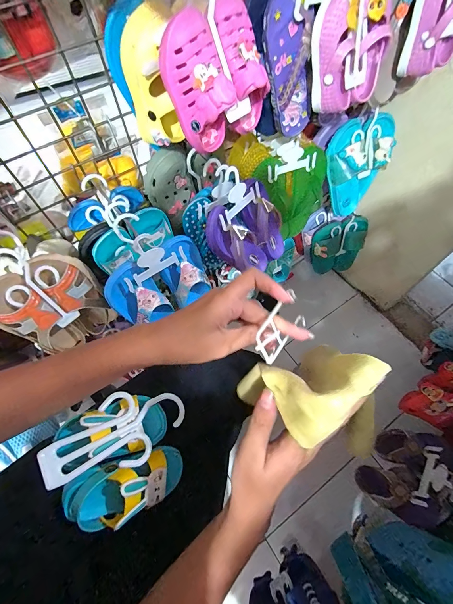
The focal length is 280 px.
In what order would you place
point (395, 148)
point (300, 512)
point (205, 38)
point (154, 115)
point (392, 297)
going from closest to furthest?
point (205, 38)
point (154, 115)
point (395, 148)
point (300, 512)
point (392, 297)

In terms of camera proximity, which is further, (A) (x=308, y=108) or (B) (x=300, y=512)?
(B) (x=300, y=512)

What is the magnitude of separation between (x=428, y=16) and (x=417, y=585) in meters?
0.758

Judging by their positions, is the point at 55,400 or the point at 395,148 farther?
the point at 395,148

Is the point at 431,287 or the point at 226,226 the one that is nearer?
the point at 226,226

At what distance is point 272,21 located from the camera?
375 millimetres

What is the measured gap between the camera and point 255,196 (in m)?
0.538

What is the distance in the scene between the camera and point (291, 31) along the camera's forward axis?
0.393 meters

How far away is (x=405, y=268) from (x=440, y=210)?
0.732ft

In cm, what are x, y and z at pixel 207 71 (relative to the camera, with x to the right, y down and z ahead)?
(-2.2, -26.3, 32.0)

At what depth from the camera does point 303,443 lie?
21.0cm

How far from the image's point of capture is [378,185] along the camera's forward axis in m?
0.828

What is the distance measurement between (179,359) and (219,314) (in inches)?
2.16

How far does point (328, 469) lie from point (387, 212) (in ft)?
2.657

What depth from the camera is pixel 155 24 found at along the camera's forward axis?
32.0cm

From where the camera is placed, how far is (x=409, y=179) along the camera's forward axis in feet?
2.456

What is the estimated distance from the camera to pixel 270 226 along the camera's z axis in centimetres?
57.7

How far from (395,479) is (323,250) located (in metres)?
0.602

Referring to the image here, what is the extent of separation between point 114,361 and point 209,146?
1.092ft

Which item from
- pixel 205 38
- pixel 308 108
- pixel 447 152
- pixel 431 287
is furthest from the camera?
pixel 431 287

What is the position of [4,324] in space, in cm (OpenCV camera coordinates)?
(-36.6, 3.6, 46.2)

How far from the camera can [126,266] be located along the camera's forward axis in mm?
465

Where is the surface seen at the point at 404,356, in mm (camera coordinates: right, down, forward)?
(623, 190, 983)
